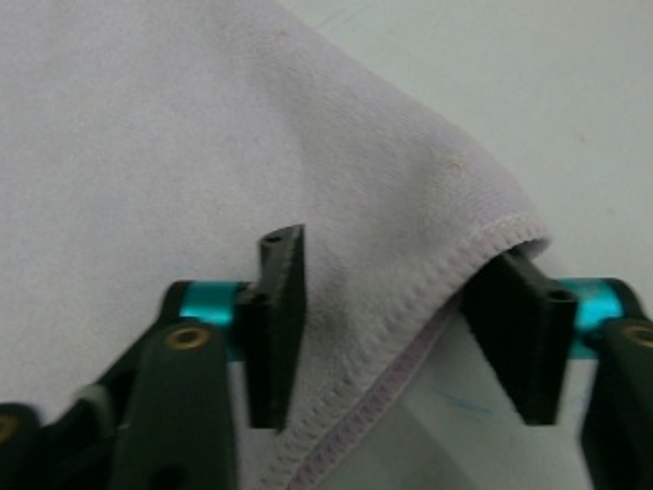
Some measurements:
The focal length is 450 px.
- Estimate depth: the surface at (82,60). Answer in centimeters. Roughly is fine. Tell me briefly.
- 15 centimeters.
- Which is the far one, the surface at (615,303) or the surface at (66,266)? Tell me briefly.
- I'd go with the surface at (66,266).
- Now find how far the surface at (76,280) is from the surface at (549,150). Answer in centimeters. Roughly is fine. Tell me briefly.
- About 13 centimeters apart.
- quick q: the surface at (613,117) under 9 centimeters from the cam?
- nope
